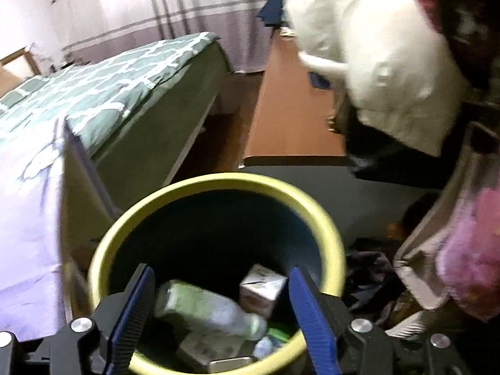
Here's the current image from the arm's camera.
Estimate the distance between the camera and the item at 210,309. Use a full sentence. The estimated depth of the item at 210,309 from the camera is 337 millimeters.
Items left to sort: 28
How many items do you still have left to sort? 28 items
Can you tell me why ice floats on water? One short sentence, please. Ice floats because it is less dense than liquid water.
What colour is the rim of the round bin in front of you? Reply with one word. Yellow
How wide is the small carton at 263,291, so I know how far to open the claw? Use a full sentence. To grasp the small carton at 263,291, the gripper must open about 53 millimeters.
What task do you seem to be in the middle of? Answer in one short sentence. I seem to be putting items into a bin or taking them out of it.
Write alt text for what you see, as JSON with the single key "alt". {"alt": "A robot gripper over a round bin holding a bottle and small boxes, in a bedroom with a bed behind."}
